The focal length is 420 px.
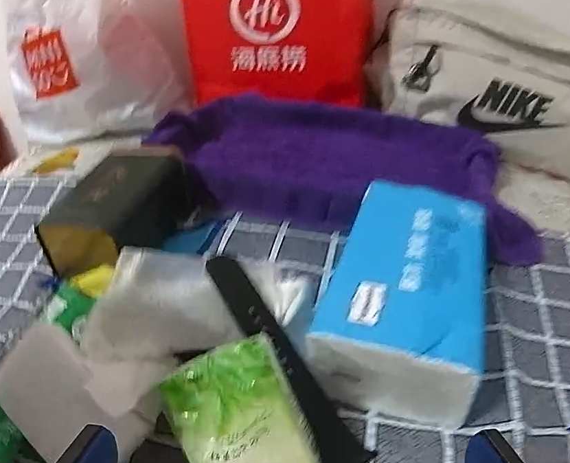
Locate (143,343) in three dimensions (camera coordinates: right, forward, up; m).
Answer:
(-0.072, 0.201, -0.055)

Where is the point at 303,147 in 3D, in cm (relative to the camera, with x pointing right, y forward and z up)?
(2.1, 48.5, 9.8)

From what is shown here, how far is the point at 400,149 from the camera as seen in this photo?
0.475 metres

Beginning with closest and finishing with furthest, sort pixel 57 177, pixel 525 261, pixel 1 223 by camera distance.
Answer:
pixel 525 261, pixel 1 223, pixel 57 177

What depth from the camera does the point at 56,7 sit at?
0.420 metres

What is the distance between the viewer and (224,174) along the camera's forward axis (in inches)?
14.24

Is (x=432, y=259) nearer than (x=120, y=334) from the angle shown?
No

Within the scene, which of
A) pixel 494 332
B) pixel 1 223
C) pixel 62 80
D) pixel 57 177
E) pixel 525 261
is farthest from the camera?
pixel 62 80

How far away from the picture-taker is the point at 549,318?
0.873 ft

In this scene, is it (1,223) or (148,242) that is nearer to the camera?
(148,242)

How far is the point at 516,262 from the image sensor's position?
310mm

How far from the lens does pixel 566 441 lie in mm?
181

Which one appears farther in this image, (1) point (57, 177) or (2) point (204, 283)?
(1) point (57, 177)

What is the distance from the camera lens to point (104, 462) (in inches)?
3.46

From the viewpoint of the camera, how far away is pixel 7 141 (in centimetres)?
81.8

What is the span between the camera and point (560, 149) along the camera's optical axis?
1.441ft

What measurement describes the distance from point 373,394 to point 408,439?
0.032m

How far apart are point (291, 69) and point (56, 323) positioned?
15.88 inches

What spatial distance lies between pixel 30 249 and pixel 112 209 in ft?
0.456

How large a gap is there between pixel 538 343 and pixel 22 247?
449mm

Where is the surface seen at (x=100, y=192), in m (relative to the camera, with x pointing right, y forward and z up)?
(-0.142, 0.306, 0.035)

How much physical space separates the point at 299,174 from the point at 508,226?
20.8cm

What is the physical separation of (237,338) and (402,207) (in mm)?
144
